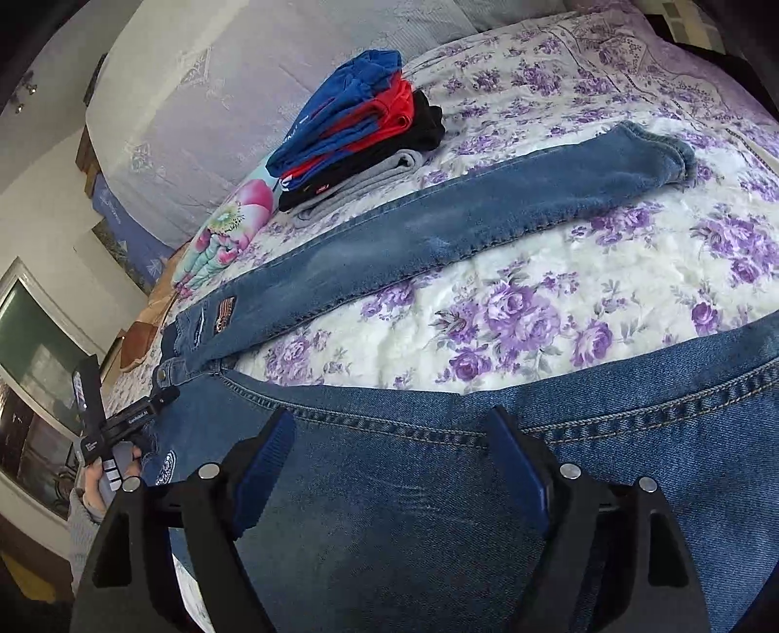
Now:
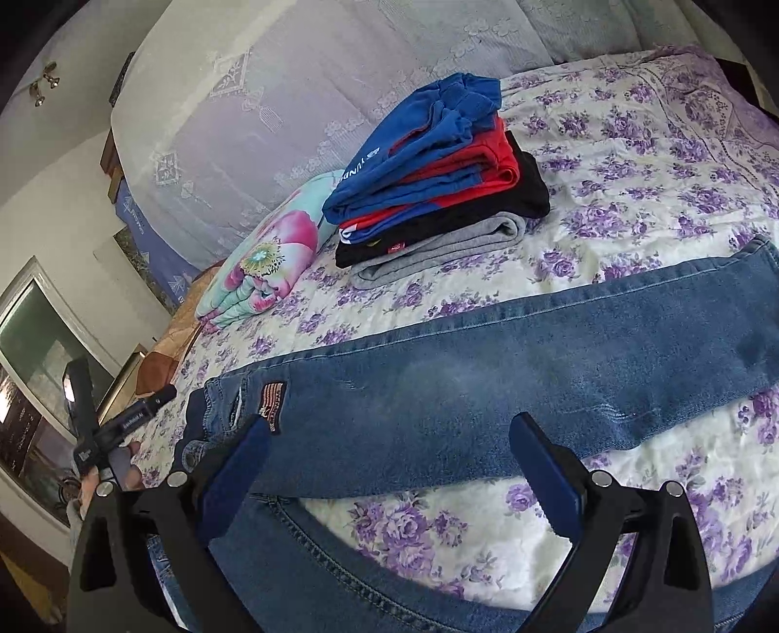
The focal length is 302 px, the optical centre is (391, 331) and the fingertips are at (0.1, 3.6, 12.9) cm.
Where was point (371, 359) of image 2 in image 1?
[294, 262]
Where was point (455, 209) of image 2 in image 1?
[365, 153]
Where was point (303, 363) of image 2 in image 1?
[248, 278]
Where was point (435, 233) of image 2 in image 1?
[351, 174]
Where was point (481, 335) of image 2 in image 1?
[365, 226]
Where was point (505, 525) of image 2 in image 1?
[356, 328]
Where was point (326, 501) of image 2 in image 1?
[252, 356]
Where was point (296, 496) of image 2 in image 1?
[233, 358]
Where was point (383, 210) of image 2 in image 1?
[310, 161]
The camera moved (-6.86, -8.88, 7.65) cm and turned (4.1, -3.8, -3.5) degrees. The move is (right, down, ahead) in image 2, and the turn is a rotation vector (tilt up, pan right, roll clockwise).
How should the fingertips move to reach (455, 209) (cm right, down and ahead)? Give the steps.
Same point in image 1: (365, 153)
Lens distortion: too large to triangulate
Estimated depth: about 30.3 cm
Right of the camera: about 7.0 cm
Down from the camera: about -13.3 cm
From the fingertips = (right, down, depth) - fingertips = (7.0, -13.3, 30.3) - (0.1, 3.6, 12.9) = (6.9, -16.9, 17.4) cm
Is that point where the fingertips would close? no
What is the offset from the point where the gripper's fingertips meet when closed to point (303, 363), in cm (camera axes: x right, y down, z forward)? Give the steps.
Same point in image 1: (248, 278)
Lens distortion: too large to triangulate
Estimated depth: about 30.8 cm
Right of the camera: about -9.4 cm
Down from the camera: about 3.3 cm
From the fingertips = (right, down, depth) - fingertips = (-9.4, 3.3, 30.8) - (0.1, 3.6, 12.9) = (-9.5, -0.3, 17.9) cm
Is that point where the fingertips would close? no
